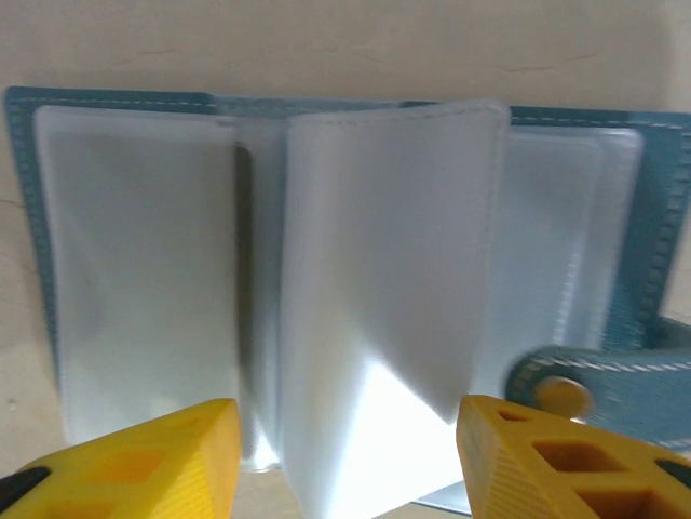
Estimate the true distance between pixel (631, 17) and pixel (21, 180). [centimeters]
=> 14.7 centimetres
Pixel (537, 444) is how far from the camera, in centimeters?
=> 7.0 centimetres
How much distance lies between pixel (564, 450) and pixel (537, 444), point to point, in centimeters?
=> 0.6 centimetres
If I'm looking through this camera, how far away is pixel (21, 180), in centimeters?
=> 11.3 centimetres
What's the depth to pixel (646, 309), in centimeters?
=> 8.9 centimetres
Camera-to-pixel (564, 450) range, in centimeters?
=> 7.1 centimetres
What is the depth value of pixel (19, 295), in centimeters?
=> 13.1 centimetres
